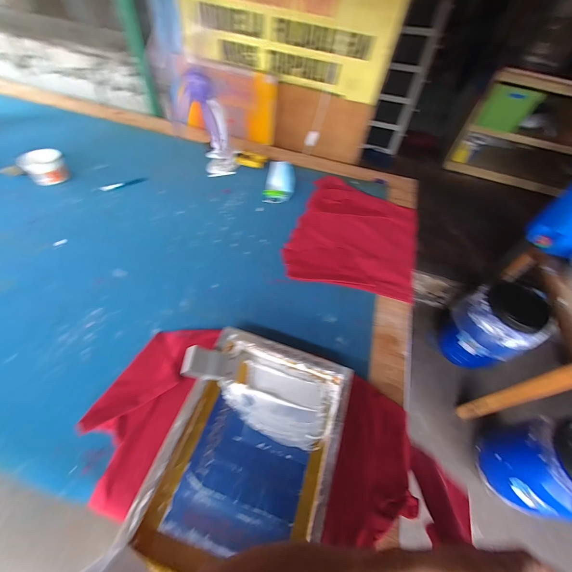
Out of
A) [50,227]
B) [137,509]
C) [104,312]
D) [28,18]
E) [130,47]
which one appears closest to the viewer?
[137,509]

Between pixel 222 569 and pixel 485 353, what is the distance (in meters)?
1.584

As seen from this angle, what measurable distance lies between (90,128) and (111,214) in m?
0.592

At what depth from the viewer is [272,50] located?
3.364 feet

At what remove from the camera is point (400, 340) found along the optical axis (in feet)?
2.271

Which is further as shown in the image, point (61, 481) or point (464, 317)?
point (464, 317)

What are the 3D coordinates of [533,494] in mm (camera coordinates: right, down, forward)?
(965, 815, 1061)

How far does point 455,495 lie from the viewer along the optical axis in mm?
852

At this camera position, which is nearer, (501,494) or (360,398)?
(360,398)

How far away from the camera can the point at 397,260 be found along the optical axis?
81.9 centimetres

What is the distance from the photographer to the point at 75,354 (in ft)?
1.976

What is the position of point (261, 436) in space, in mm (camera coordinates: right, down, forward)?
(-47, 295, 530)

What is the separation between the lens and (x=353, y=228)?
2.911 ft

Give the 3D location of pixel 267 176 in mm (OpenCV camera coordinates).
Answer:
(-67, -405, 1009)

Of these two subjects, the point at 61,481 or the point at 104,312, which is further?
the point at 104,312

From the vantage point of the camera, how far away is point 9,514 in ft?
3.562

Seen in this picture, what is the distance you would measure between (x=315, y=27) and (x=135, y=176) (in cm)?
82.0

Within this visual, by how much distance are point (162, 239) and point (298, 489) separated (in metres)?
0.718

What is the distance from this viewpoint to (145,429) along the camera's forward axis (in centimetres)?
51.9

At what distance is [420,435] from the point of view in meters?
1.406

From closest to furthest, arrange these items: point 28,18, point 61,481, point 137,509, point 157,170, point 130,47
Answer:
point 137,509
point 61,481
point 157,170
point 130,47
point 28,18

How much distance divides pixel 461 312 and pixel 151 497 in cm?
151.9

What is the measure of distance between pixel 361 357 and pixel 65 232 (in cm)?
90.1
